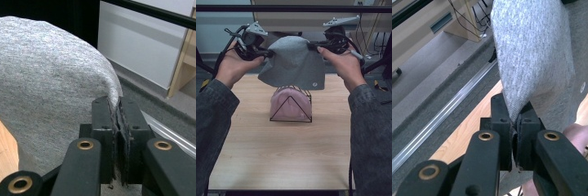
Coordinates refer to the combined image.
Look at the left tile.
Q1. Any idea how far the point at (148, 102) is from the point at (169, 40) (m)? No need to be exact. Number only.
A1. 0.5

Q2. how far away is the point at (103, 93) from the point at (137, 62)
Give it in m. No need to be exact. Number only.
A2. 1.6

Q3. what is distance of the knit at (45, 70) to the camera
Give it in m. No need to be exact. Number only.
A3. 0.1

